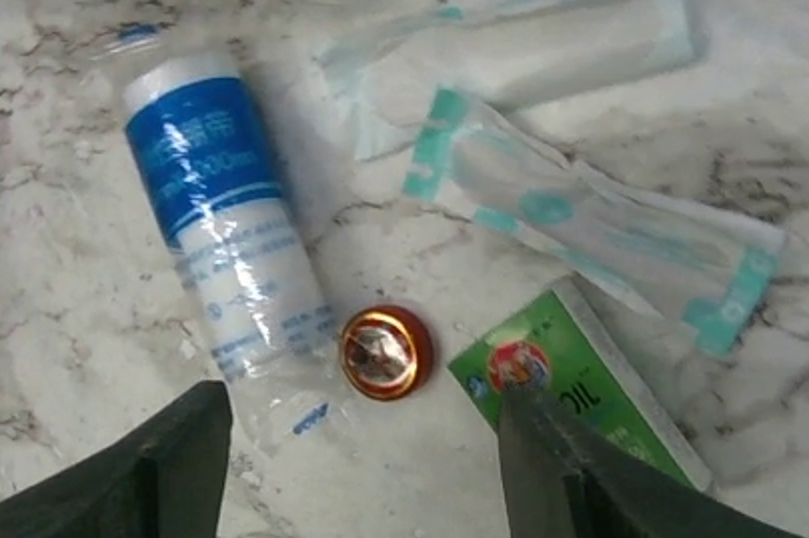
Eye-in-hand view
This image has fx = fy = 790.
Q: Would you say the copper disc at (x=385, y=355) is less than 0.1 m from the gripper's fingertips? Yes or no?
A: Yes.
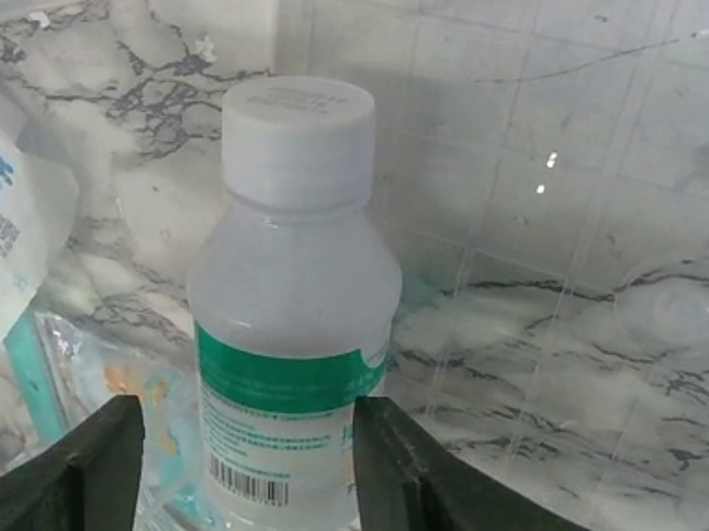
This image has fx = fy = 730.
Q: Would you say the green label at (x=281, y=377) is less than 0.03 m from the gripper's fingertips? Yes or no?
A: Yes.
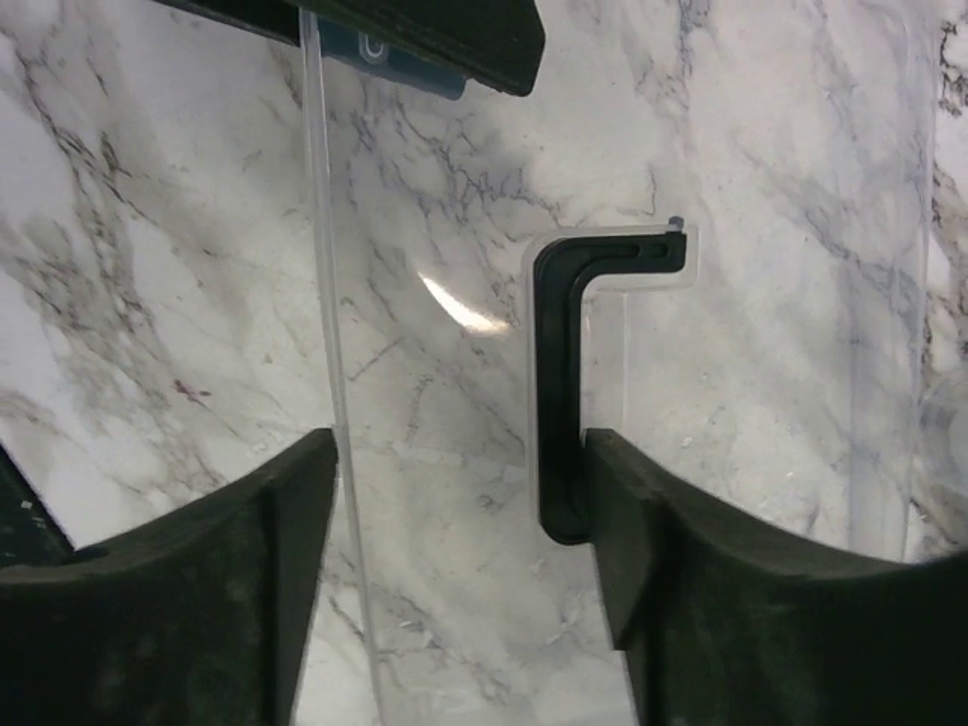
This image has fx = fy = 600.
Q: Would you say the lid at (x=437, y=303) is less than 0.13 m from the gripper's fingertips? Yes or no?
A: Yes.
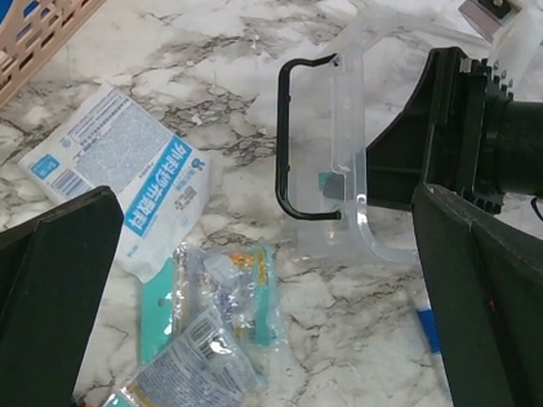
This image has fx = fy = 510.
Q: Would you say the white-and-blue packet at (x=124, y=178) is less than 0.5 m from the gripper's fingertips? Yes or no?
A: Yes.
